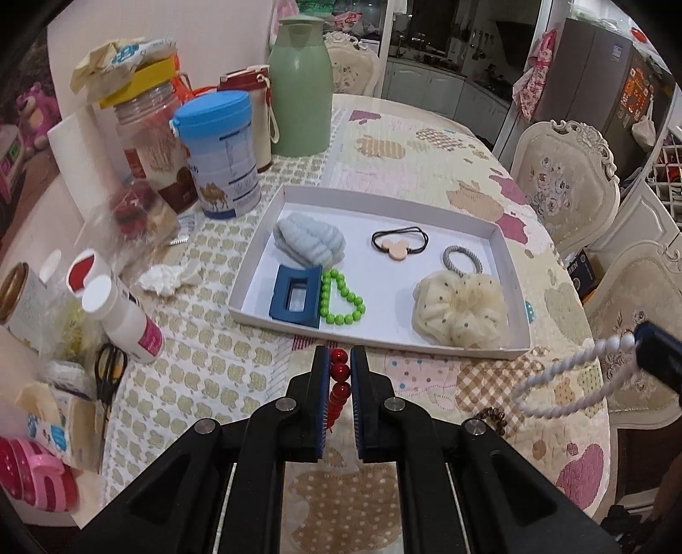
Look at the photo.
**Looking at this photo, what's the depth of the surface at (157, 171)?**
287 mm

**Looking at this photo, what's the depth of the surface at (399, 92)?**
2457 mm

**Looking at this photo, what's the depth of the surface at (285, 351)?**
256 mm

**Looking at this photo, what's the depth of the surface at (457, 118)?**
2525 mm

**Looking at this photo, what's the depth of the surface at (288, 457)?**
68 mm

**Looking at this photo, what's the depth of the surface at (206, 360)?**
241 mm

